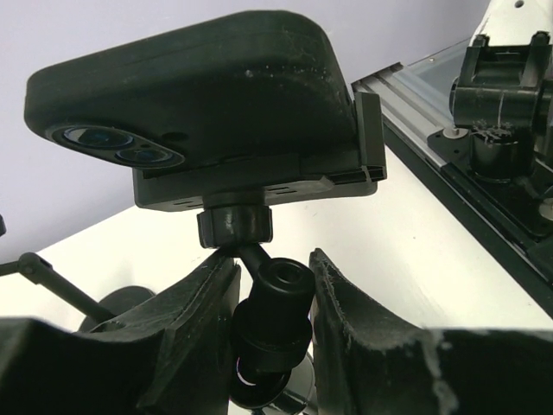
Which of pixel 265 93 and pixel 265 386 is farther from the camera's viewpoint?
pixel 265 386

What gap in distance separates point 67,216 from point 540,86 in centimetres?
69.6

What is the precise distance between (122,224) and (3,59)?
272mm

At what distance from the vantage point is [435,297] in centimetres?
35.0

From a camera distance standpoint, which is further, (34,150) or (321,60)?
(34,150)

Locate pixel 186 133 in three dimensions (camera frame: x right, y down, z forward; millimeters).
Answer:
(-22, -18, 91)

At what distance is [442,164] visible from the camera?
460mm

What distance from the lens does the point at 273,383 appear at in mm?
103

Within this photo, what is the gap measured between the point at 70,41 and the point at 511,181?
571 mm

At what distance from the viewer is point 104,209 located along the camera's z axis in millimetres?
674

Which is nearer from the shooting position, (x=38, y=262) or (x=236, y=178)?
(x=236, y=178)

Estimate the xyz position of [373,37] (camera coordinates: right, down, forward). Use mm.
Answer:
(159, -277, 608)

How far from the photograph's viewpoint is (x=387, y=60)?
0.638m

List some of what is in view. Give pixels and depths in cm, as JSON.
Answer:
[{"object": "phone", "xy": [199, 95], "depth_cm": 7.6}]

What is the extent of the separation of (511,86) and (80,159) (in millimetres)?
593

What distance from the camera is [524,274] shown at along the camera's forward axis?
0.337 meters

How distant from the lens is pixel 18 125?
1.816 feet

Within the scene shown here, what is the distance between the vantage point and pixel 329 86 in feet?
0.255
